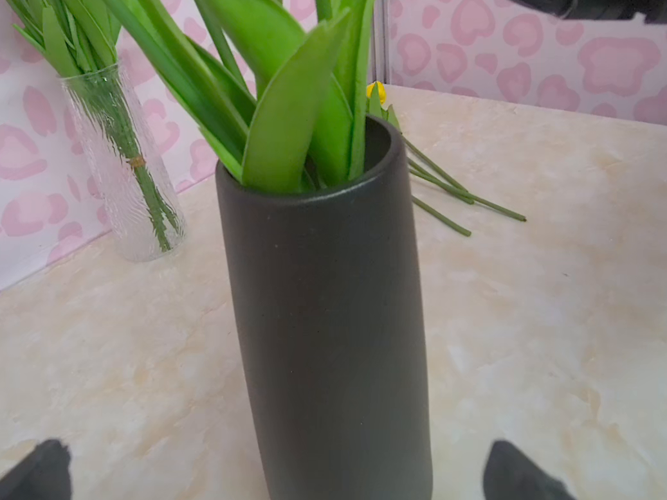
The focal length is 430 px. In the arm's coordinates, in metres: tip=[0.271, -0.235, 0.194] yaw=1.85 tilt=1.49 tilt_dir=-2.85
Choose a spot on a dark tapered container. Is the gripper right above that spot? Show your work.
Dark tapered container: pixel (323, 270)
Going straight down, the gripper lands: below the image
Offset right in the image ≈ 0.019 m
Offset up in the image ≈ 0.057 m
Image right, in the arm's axes = (cos(yaw), sin(yaw)) = (cos(1.85), sin(1.85)) = (-0.276, 0.961)
Image up, in the arm's axes = (-sin(yaw), cos(yaw)) = (-0.961, -0.276)
Move = offset right × image right + offset up × image up = 0.019 × (-0.276, 0.961) + 0.057 × (-0.961, -0.276) = (-0.060, 0.003) m
Target = tip + move = (0.271, -0.235) + (-0.060, 0.003) = (0.211, -0.232) m
Distance to move = √((-0.060)² + 0.003²) = 0.060 m
Lined up (within 0.02 m)? 0.060 ≥ 0.02, so no
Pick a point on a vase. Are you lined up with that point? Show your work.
Vase: pixel (118, 144)
Going straight down, the gripper lands: below the image
Offset right in the image ≈ -0.164 m
Offset up in the image ≈ 0.368 m
Image right, in the arm's axes = (cos(yaw), sin(yaw)) = (cos(1.85), sin(1.85)) = (-0.276, 0.961)
Image up, in the arm's axes = (-sin(yaw), cos(yaw)) = (-0.961, -0.276)
Move = offset right × image right + offset up × image up = -0.164 × (-0.276, 0.961) + 0.368 × (-0.961, -0.276) = (-0.308, -0.259) m
Target = tip + move = (0.271, -0.235) + (-0.308, -0.259) = (-0.037, -0.494) m
Distance to move = √((-0.308)² + (-0.259)²) = 0.402 m
Lined up (within 0.02 m)? 0.402 ≥ 0.02, so no
